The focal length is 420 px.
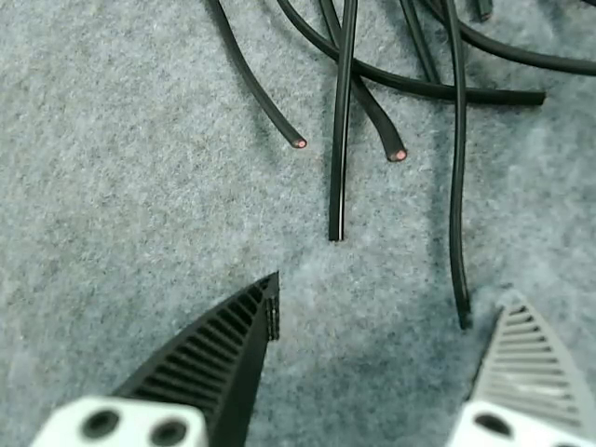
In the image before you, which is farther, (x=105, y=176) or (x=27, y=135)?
(x=27, y=135)

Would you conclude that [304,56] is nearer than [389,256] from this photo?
No

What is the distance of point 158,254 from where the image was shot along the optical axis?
0.532ft

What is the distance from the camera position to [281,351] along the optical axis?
5.40 inches

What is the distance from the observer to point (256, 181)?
15.8 centimetres

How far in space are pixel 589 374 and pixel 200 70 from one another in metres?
0.17

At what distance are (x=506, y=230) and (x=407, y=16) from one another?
8.4 centimetres

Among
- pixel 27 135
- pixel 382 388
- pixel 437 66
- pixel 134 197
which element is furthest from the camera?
pixel 27 135

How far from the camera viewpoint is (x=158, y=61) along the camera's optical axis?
0.626ft

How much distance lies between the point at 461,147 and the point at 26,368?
18.2cm

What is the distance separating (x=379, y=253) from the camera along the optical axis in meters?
0.14

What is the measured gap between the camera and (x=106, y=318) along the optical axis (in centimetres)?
16.2

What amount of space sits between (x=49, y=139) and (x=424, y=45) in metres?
0.17

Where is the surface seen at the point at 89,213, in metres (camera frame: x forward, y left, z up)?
(0.179, 0.088, 0.004)

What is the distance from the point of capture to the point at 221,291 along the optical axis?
149 mm

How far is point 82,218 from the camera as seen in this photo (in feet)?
0.59

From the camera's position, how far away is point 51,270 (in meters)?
0.18

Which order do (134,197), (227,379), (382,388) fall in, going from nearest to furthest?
(227,379) → (382,388) → (134,197)

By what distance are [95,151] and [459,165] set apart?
0.15m

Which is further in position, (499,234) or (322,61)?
(322,61)

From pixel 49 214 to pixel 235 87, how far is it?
0.10 meters

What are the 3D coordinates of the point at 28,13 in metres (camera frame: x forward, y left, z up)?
(0.234, 0.150, 0.118)

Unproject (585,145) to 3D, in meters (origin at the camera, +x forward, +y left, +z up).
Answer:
(0.126, -0.086, 0.023)
